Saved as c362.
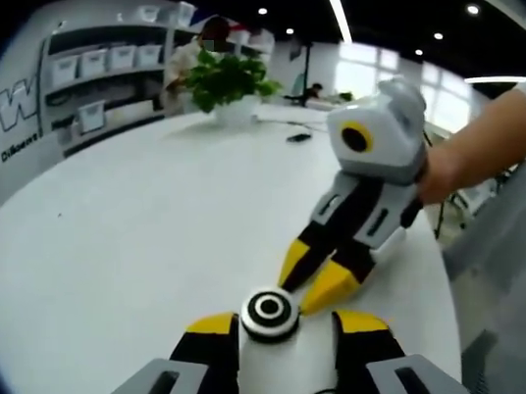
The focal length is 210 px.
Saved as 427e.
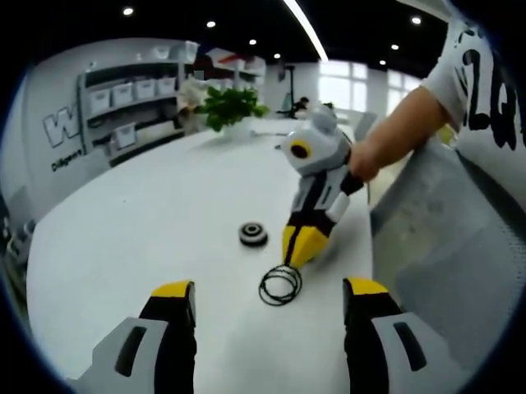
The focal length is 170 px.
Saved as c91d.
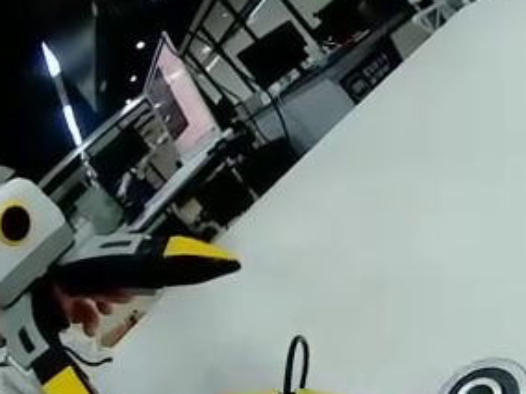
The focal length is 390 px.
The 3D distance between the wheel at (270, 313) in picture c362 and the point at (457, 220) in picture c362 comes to 2641 mm.
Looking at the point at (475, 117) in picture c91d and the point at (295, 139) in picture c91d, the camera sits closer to the point at (475, 117) in picture c91d.
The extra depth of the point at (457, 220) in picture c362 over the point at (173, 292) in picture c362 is 1442 mm.
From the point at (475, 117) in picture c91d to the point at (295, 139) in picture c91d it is 2146 mm.
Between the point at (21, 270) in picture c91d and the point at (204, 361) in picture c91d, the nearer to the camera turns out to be the point at (21, 270) in picture c91d.
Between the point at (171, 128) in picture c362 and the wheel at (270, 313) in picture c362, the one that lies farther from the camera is the point at (171, 128) in picture c362.
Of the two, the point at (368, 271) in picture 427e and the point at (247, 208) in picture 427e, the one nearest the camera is the point at (368, 271) in picture 427e.
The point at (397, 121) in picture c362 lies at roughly 125 mm from the camera.
